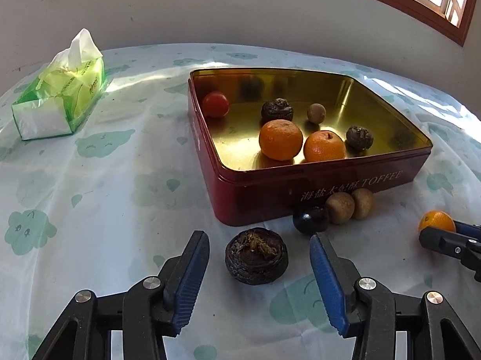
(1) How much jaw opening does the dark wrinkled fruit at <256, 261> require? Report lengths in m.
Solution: 0.038 m.
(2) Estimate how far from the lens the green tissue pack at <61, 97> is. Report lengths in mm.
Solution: 187 mm.
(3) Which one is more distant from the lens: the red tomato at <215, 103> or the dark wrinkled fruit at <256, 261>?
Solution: The red tomato.
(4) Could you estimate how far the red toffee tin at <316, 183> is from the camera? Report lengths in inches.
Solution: 6.5 in.
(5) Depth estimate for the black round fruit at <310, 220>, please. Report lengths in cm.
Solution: 16.2 cm.
